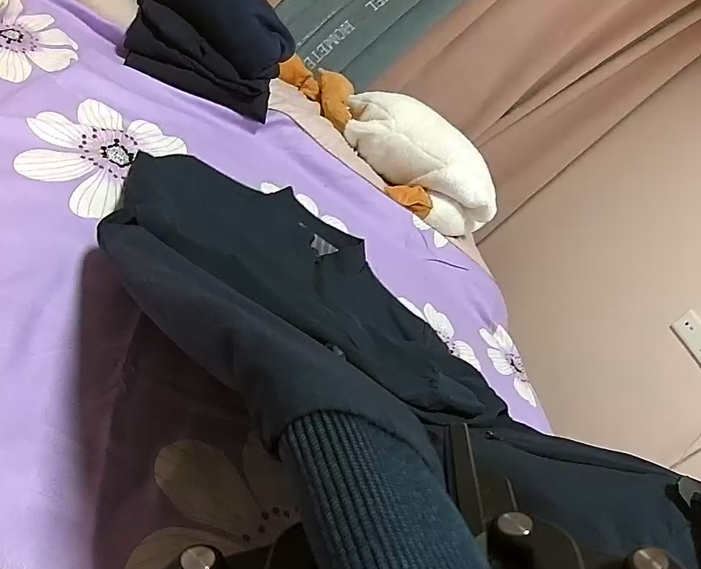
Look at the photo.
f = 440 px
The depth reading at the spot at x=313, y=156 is 85.0 cm.
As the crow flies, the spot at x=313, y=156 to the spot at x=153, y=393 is 65.4 cm.
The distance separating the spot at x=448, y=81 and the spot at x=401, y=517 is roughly 167.1 cm.
